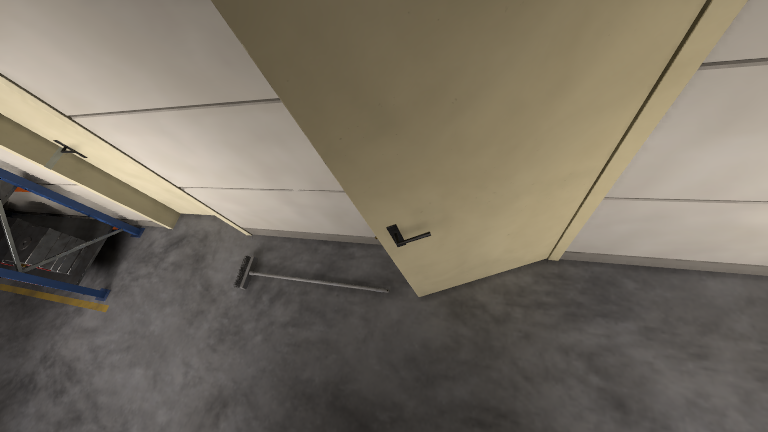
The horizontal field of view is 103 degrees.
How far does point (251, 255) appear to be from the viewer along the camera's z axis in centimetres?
264.3

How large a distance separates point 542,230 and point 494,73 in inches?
44.08

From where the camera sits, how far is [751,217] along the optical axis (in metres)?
1.253

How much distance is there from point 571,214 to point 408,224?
2.800 ft

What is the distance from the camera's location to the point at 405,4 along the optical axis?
0.506 metres

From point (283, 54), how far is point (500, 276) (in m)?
1.915

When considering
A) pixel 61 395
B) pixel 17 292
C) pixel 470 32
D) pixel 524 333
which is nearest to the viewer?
pixel 470 32

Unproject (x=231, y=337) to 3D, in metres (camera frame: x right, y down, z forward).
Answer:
(-1.168, 0.931, 2.341)

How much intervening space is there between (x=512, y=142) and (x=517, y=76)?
0.234 metres

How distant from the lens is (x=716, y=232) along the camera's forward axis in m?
1.396

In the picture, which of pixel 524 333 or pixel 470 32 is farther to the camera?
pixel 524 333

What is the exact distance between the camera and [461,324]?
197.1 cm

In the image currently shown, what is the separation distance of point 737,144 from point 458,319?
1503 mm

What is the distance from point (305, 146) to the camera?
136.7cm

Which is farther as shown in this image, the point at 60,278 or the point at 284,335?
the point at 60,278

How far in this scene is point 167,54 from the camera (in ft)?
3.375

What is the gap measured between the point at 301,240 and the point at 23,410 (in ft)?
8.760

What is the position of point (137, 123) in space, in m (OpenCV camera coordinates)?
(-1.165, -0.437, 1.444)

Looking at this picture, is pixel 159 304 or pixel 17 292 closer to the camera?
pixel 159 304

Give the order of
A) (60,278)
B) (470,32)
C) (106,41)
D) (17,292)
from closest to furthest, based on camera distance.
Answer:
(470,32)
(106,41)
(60,278)
(17,292)

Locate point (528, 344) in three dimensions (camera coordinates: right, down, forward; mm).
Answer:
(864, 768, 1827)

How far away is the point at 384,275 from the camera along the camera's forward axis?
2.253 meters

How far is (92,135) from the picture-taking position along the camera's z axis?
160.3cm
